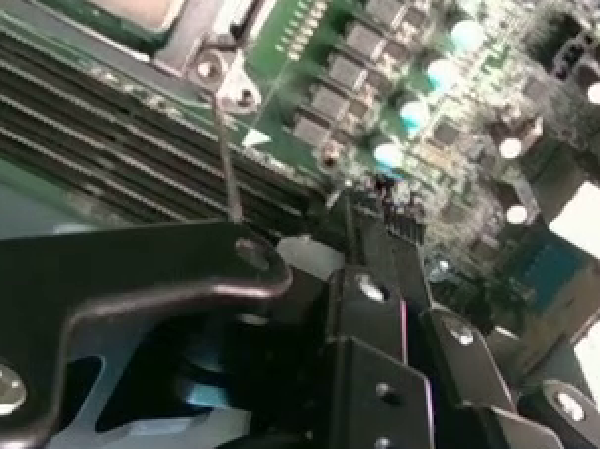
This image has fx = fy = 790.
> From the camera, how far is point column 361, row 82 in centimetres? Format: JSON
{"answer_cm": 22.9}
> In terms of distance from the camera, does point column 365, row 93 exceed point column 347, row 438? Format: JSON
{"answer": true}
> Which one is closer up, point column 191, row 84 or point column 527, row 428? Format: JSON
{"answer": "point column 527, row 428"}
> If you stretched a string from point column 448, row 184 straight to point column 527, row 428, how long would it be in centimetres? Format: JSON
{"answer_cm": 15.4}
